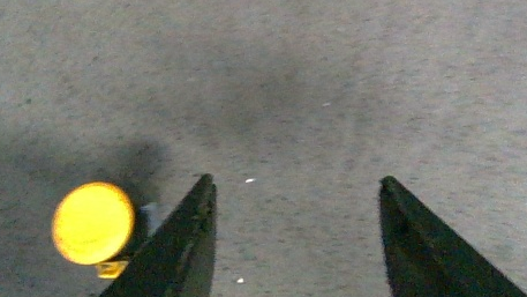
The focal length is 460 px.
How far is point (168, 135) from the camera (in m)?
0.309
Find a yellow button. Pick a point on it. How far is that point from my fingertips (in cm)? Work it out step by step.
Where the fingertips would meet: pixel (294, 189), depth ≈ 10.0 cm
Yellow button: pixel (95, 216), depth ≈ 21.7 cm
Ahead = object depth − fingertip depth = 21.7 − 10.0 = 11.7 cm
Right of the fingertips ≈ -8.5 cm
Down from the fingertips ≈ 3.9 cm
Total distance = √(ahead² + right² + down²) = √(11.7² + (-8.5)² + 3.9²) = 15.0 cm
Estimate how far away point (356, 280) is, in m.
0.259
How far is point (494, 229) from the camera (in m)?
0.265
